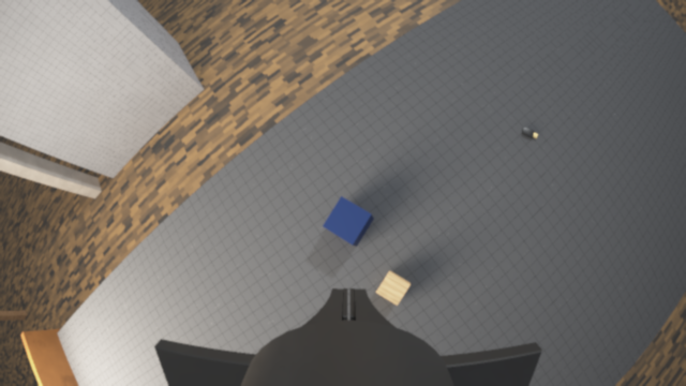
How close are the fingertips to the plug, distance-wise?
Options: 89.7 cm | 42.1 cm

42.1 cm

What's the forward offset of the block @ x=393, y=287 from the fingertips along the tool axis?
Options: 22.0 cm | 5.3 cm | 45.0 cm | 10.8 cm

22.0 cm

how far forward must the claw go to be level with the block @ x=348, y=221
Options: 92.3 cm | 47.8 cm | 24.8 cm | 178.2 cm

24.8 cm

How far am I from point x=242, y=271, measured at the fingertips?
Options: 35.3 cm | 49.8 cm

35.3 cm

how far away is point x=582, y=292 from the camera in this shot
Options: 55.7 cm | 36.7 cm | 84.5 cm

36.7 cm

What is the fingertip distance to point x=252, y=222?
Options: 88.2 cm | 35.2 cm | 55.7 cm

35.2 cm

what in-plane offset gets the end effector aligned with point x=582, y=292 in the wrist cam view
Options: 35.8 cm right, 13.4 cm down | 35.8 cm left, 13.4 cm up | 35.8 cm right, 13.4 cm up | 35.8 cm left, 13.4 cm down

35.8 cm right, 13.4 cm down

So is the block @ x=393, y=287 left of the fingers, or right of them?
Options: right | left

right

